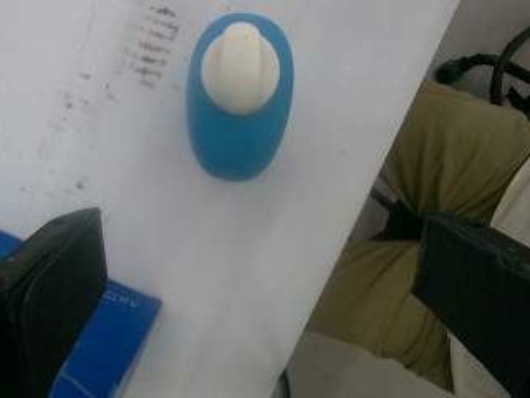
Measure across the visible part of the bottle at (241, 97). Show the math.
Physical span ≈ 5.0 cm
Edges: (186, 97), (292, 97)
Apparent span = 292 - 186 = 106 px
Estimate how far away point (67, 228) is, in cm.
8.5
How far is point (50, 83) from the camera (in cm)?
33.6
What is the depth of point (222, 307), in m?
0.36
